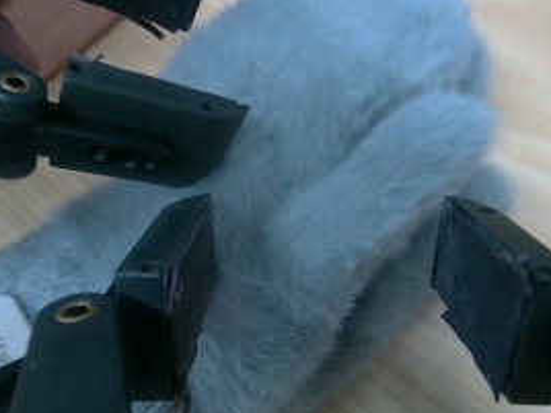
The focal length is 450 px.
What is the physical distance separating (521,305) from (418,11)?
10.8 centimetres

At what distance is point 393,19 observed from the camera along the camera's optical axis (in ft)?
0.461

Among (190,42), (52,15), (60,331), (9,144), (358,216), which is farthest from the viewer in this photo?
(52,15)

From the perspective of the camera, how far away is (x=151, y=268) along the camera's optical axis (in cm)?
6.9

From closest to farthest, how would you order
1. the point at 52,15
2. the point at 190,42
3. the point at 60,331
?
the point at 60,331 → the point at 190,42 → the point at 52,15

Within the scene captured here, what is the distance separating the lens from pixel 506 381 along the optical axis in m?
0.073

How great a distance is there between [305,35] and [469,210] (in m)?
0.075

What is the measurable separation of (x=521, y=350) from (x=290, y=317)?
0.173 feet

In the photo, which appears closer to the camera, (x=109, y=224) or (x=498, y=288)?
(x=498, y=288)

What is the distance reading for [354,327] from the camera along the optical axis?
13.2 centimetres

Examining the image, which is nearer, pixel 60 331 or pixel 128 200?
pixel 60 331

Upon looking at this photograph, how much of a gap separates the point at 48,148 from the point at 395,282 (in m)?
0.099

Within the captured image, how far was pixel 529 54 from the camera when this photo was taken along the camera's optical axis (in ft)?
0.644

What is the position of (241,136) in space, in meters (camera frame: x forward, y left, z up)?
(0.122, 0.009, 0.019)

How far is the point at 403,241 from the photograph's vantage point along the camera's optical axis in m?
0.110

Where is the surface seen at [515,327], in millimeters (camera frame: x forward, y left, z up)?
(71, -38, -19)

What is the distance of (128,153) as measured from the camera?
0.304 feet

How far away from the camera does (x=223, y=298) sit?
0.100 meters

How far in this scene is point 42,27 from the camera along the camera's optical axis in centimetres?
23.1

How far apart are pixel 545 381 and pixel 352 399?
8.2 centimetres

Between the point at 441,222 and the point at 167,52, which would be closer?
the point at 441,222

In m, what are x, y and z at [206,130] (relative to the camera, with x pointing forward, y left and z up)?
(0.084, 0.013, 0.014)
